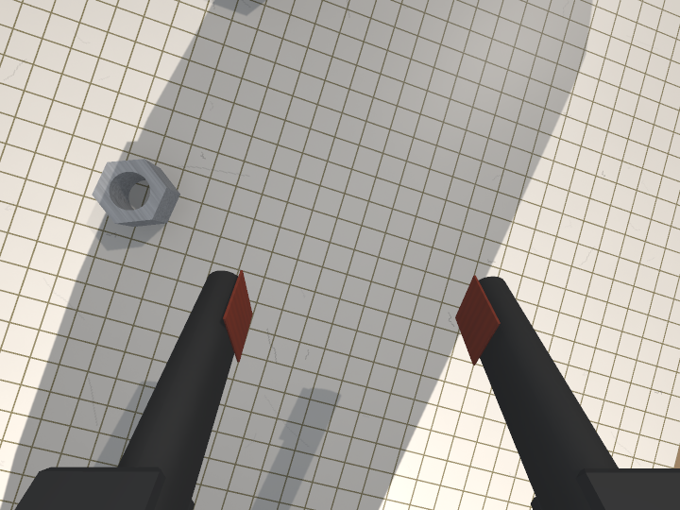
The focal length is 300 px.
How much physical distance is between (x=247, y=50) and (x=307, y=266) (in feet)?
0.44

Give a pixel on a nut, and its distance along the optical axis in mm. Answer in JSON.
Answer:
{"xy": [121, 187], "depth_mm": 165}

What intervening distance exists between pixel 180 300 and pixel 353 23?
0.649ft

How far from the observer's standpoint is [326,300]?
0.601ft

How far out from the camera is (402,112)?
18.9cm

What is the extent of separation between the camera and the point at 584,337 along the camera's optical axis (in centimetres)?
19.9

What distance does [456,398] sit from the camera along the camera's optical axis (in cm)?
19.0

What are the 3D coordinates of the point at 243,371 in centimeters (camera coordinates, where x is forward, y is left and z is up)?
(17.8, 5.7, -6.9)

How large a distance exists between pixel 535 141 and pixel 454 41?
0.272 feet

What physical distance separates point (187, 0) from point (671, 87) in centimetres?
31.9

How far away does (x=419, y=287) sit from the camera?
0.619 ft

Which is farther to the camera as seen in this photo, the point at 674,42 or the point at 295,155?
the point at 674,42

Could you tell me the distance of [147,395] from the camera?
0.17 metres

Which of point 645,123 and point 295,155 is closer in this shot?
point 295,155

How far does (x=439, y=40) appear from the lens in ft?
0.63

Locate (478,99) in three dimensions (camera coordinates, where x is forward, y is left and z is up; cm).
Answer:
(19.4, -8.9, 10.0)

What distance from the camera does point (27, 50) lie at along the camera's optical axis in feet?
0.56

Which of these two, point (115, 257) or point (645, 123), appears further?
point (645, 123)
